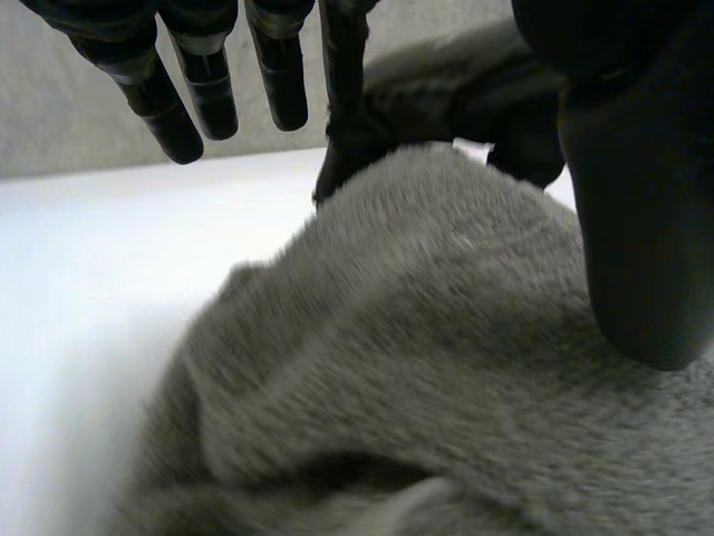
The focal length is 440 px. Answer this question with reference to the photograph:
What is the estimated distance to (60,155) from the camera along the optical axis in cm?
60.1

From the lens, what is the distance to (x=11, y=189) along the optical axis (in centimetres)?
54.5

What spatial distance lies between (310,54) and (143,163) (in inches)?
12.91

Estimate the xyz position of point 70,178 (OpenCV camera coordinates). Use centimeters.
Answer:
(-39.5, -12.9, 59.7)

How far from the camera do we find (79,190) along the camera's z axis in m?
0.551

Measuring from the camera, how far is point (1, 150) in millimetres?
563

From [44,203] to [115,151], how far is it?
0.531ft

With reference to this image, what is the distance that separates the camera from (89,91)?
1.935 feet

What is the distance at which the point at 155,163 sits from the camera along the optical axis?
66.9cm

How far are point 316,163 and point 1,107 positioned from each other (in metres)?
0.420

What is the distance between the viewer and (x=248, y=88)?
704mm

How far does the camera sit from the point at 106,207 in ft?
1.653

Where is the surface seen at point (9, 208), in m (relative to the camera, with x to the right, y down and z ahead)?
(-0.391, -0.071, 0.487)

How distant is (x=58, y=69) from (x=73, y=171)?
0.131 metres

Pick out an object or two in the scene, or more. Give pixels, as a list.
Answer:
- towel [424,336]
